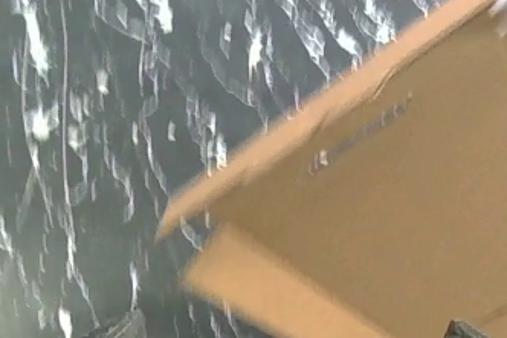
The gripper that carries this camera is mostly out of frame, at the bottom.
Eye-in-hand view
Operator: Estimate the straight-line distance from the gripper tips to the box located at (461, 191). Round it. Say it as you would aloud.
Robot: fourteen centimetres
